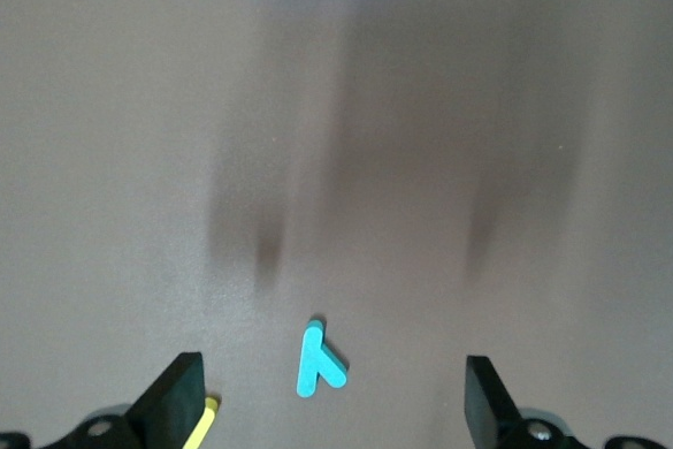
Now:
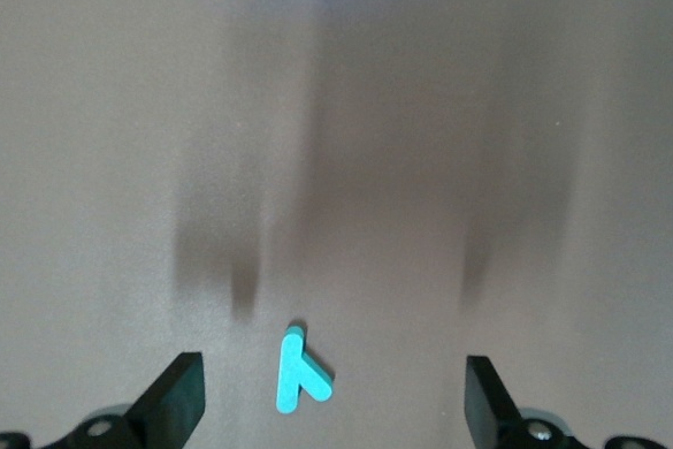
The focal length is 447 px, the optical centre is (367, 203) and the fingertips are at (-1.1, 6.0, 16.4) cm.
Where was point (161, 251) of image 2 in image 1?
[197, 235]
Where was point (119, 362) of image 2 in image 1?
[159, 345]
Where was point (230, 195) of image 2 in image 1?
[260, 178]
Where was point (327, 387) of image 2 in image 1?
[342, 375]
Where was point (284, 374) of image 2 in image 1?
[305, 362]
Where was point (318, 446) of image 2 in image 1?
[331, 428]
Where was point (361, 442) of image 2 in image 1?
[370, 429]
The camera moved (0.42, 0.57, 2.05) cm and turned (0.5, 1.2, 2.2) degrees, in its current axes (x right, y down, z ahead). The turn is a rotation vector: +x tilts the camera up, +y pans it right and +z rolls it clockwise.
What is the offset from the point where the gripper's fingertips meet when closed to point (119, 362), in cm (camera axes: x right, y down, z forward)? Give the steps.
In image 1: (159, 345)
Lens distortion: small
With the camera's turn undone = (159, 345) rotated by (-0.5, -1.2, -2.2) degrees = (153, 359)
Shift in x = 153 - 119 = 34 px
Pixels from centre = 153 - 367 = -214 px
Depth = (focal length × move right - pixels from centre × move ahead) / shift = (447 × 0.42 - (-214) × 2.05) / 34 = (187.74 - (-438.7)) / 34 = 626.44 / 34 = 18.4 cm
Right of the camera ≈ -10.4 cm
Down from the camera ≈ 6.6 cm
From the fingertips = (right, down, depth) - fingertips = (-10.4, 6.6, 18.4) - (-1.1, 6.0, 16.4) = (-9.3, 0.6, 2.0) cm
If I closed now, would that point be between the fingertips? no
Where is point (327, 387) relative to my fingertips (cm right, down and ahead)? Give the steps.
In image 1: (342, 375)
Lens distortion: small, but the point shifts too little to triangulate reliably
Estimated depth ≈ 18.4 cm
Right of the camera = (x - centre x) × depth / focal length = (327 - 367) × 18.4 / 447 = -1.6 cm
Down from the camera = (y - centre y) × depth / focal length = (387 - 203) × 18.4 / 447 = 7.6 cm
From the fingertips = (right, down, depth) - fingertips = (-1.6, 7.6, 18.4) - (-1.1, 6.0, 16.4) = (-0.5, 1.6, 2.0) cm
If I closed now, would that point be between the fingertips? no
